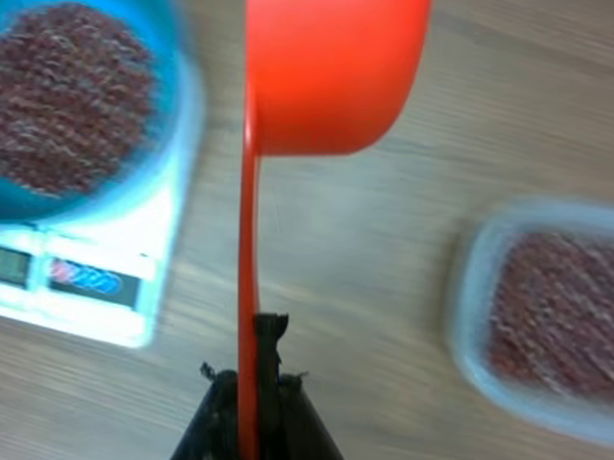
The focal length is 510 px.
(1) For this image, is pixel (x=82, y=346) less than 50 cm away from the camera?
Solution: Yes
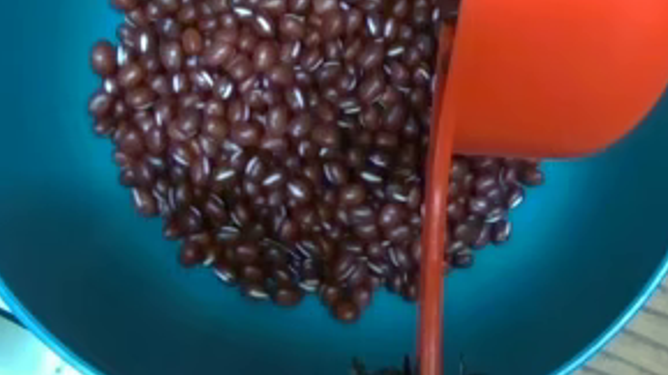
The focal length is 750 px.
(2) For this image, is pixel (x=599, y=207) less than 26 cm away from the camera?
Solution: Yes
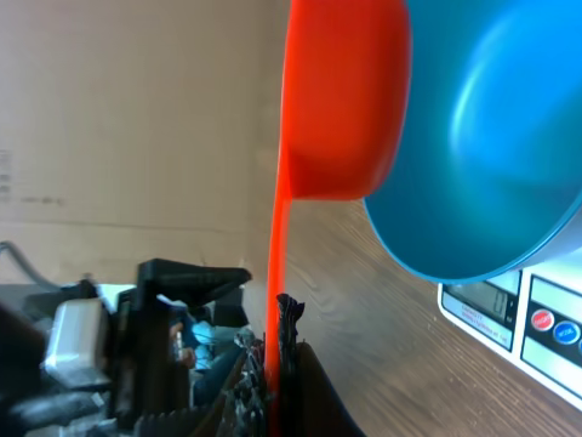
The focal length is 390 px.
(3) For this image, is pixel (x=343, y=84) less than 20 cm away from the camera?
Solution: Yes
